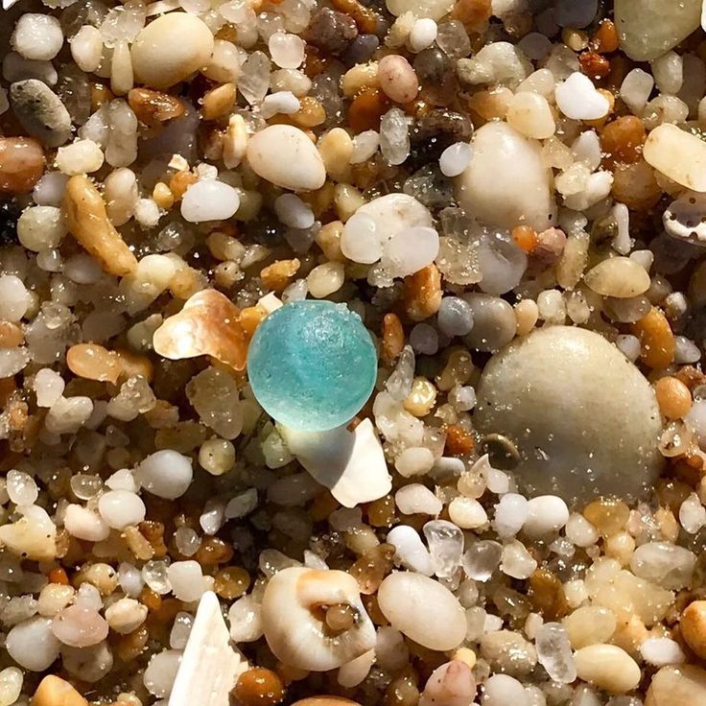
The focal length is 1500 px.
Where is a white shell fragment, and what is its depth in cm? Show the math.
Pixel: (342, 461)
Endpoints: (278, 427), (391, 486)
Apparent size = √((391 - 278)² + (486 - 427)²) = 127 px
True size ≈ 1.2 cm
Distance from the camera = focal length × true size / apparent size = 1500 × 1.2 / 127 = 14.2 cm
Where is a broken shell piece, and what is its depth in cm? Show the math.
Pixel: (308, 619)
Endpoints: (266, 588), (365, 651)
Apparent size = √((365 - 266)² + (651 - 588)²) = 117 px
True size ≈ 1.1 cm
Distance from the camera = focal length × true size / apparent size = 1500 × 1.1 / 117 = 14.1 cm
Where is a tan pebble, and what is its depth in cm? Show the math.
Pixel: (95, 226)
Endpoints: (68, 180), (125, 274)
Apparent size = √((125 - 68)² + (274 - 180)²) = 110 px
True size ≈ 1.0 cm
Distance from the camera = focal length × true size / apparent size = 1500 × 1.0 / 110 = 13.6 cm
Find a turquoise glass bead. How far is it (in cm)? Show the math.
Pixel: (312, 364)
Endpoints: (312, 300), (312, 431)
Apparent size = 431 - 300 = 131 px
True size ≈ 1.2 cm
Distance from the camera = focal length × true size / apparent size = 1500 × 1.2 / 131 = 13.7 cm
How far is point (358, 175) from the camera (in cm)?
14.5
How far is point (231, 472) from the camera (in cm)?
14.1
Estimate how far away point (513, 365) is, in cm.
14.5
